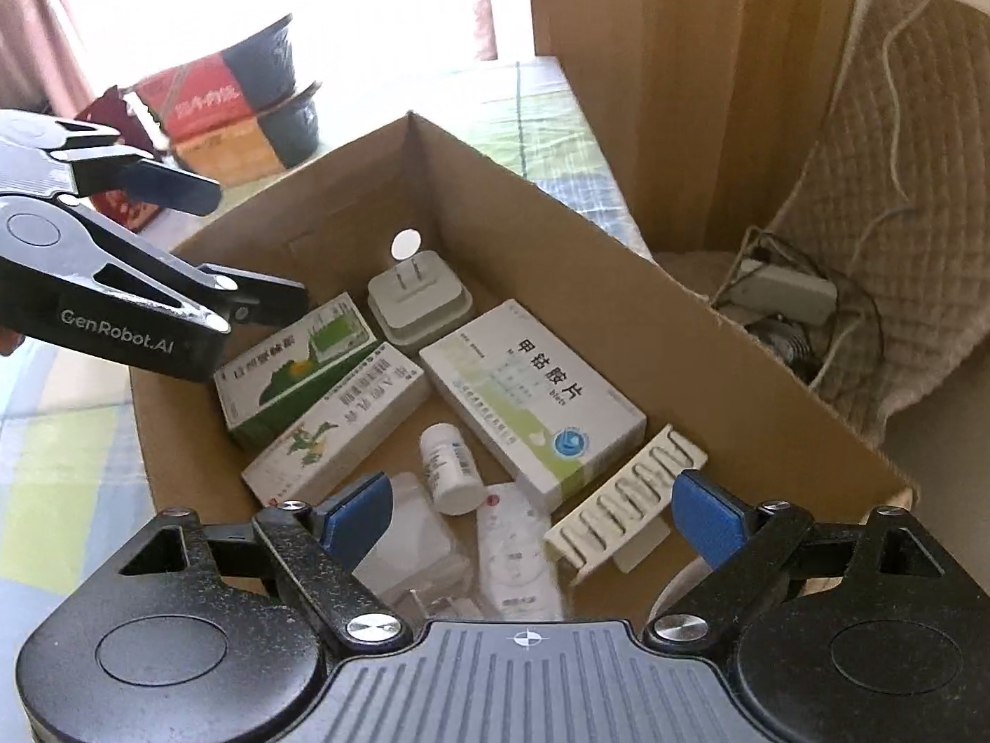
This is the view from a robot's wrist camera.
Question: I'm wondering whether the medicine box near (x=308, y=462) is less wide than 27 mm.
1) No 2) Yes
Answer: 1

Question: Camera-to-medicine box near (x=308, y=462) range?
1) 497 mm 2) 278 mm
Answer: 2

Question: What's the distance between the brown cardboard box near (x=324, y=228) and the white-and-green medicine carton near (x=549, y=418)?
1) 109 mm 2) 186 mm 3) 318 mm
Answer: 2

